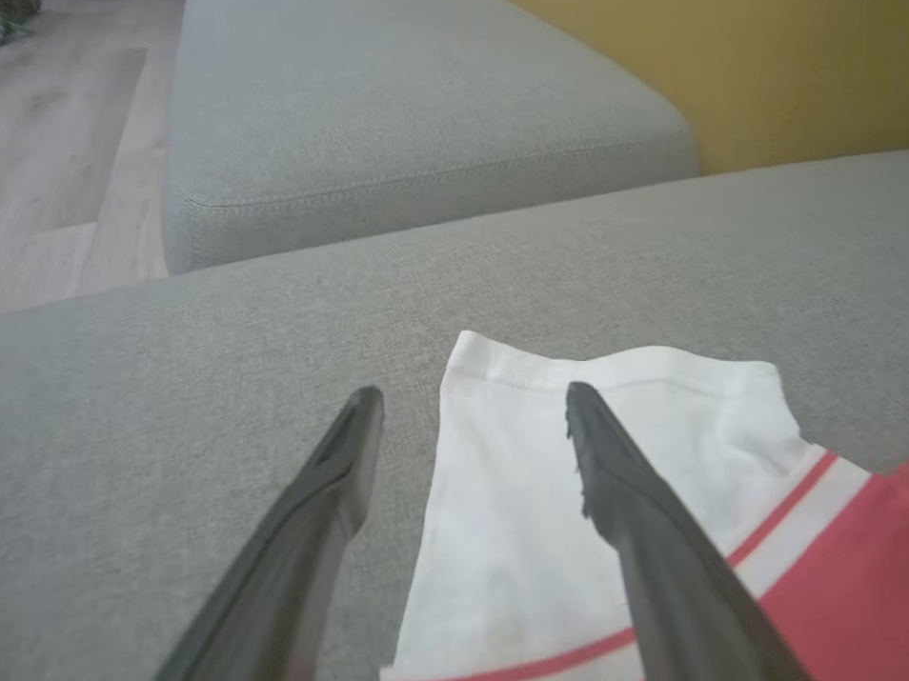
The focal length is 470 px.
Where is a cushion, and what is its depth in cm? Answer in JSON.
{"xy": [384, 112], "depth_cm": 43.6}
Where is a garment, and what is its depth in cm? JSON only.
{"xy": [905, 568], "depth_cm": 14.2}
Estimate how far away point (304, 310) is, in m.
0.24
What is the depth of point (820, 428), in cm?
18.3
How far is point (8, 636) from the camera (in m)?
0.13
